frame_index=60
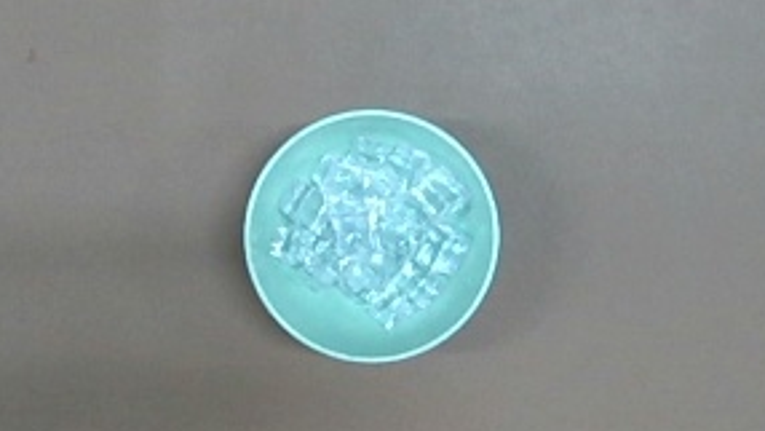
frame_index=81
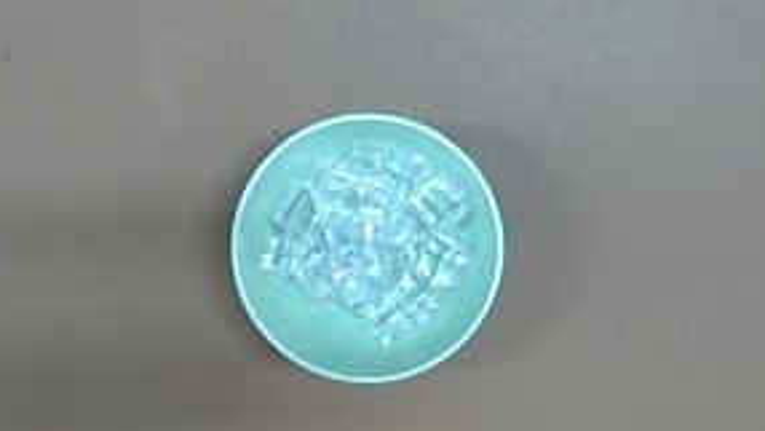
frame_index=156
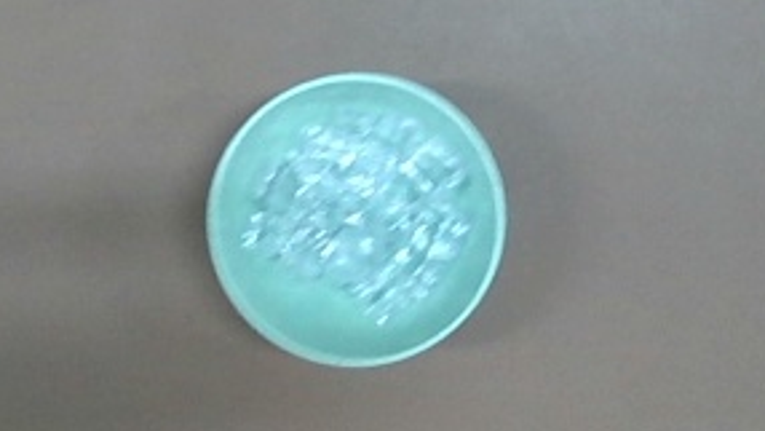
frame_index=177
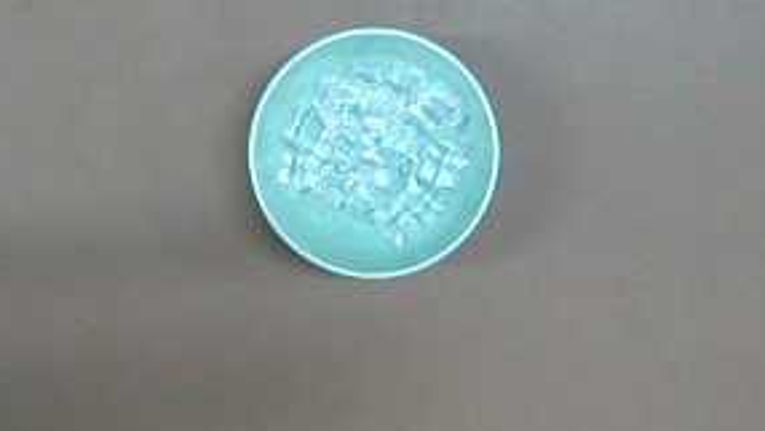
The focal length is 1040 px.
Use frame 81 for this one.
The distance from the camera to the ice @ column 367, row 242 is 53.9cm.
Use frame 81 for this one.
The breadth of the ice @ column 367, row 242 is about 9.7cm.
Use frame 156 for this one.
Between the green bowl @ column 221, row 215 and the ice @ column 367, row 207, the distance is 7.0cm.
